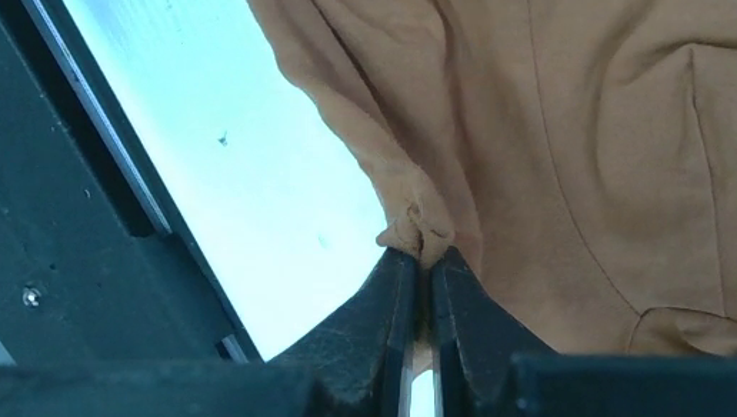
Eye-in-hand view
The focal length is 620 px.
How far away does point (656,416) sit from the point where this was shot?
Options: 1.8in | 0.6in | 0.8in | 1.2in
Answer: 1.2in
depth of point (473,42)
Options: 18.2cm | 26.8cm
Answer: 18.2cm
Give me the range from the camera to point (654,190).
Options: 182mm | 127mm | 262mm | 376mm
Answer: 182mm
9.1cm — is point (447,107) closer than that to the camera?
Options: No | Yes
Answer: No
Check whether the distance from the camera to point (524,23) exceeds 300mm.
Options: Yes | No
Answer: No
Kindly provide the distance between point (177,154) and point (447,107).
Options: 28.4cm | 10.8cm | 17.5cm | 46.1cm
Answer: 10.8cm
